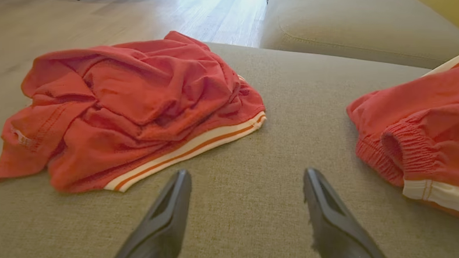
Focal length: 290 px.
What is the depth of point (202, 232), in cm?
19.5
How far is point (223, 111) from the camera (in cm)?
26.5
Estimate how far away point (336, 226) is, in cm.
7.9
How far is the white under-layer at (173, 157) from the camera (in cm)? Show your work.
Real size ≈ 14.9 cm
Edge pixels: (105, 189), (265, 115)
Apparent size = √((265 − 105)² + (189 − 115)²) = 176 px
Depth = focal length × real size / apparent size = 290 × 14.9 / 176 = 24.6 cm
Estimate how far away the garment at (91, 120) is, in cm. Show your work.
Real size ≈ 22.5 cm
Edge pixels: (2, 136), (257, 92)
Apparent size = √((257 − 2)² + (136 − 92)²) = 259 px
Depth = focal length × real size / apparent size = 290 × 22.5 / 259 = 25.2 cm
